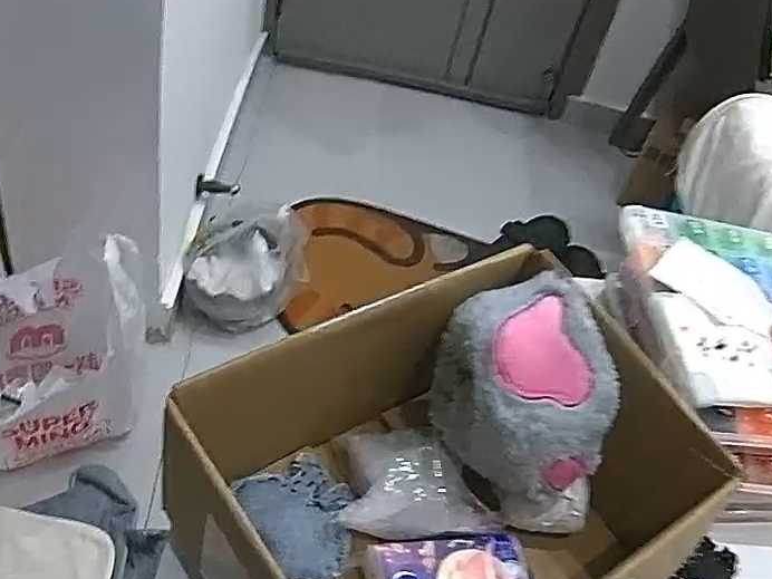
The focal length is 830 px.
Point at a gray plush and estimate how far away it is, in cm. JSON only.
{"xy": [500, 433], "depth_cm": 34.5}
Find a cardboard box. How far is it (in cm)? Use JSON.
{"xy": [327, 383], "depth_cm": 37.6}
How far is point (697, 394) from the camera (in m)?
0.416
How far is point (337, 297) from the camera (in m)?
1.455
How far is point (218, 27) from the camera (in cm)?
124.1
